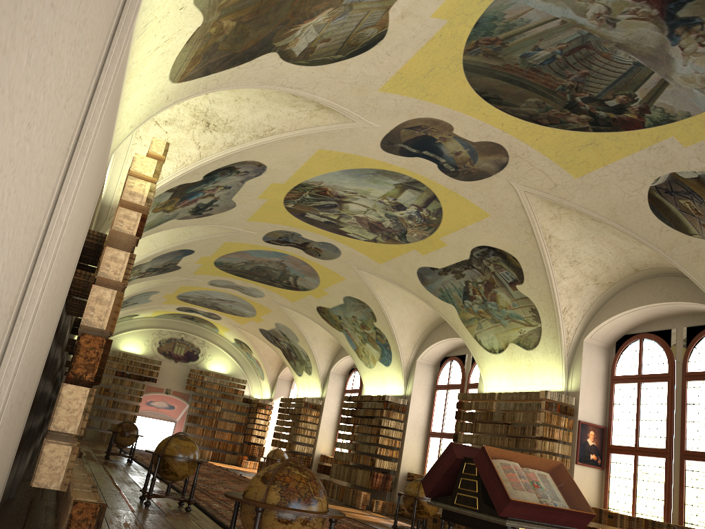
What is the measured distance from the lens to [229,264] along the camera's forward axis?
22.2 m

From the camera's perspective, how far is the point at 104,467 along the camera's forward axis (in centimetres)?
1810

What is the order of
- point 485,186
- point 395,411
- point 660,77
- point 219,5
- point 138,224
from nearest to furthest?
point 219,5, point 138,224, point 660,77, point 485,186, point 395,411

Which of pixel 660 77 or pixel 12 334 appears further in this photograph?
pixel 660 77

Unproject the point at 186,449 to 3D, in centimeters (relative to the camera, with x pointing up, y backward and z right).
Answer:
(-340, -1204, -327)

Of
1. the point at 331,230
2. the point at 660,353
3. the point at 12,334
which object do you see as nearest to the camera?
the point at 12,334

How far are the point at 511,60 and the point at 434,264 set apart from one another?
8.28 meters

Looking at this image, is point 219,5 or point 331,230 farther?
point 331,230

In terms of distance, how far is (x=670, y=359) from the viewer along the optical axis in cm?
1351

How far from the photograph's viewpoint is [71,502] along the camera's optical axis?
6.38 metres

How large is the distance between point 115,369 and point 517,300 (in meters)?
25.9

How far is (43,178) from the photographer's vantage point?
2.76m

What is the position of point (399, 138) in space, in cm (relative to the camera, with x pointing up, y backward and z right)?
(263, -1159, 90)

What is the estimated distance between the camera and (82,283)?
24.2ft

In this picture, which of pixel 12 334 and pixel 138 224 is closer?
pixel 12 334

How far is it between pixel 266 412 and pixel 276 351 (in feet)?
15.6

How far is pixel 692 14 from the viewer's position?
7.57 m

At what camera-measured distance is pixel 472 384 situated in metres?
19.8

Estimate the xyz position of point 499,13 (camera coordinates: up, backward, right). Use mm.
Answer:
(3412, -7916, 1906)

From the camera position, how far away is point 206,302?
29.9 m

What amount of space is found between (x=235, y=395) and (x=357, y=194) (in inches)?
982

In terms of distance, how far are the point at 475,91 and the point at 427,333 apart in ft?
41.8

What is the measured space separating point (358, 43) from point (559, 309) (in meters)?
8.84
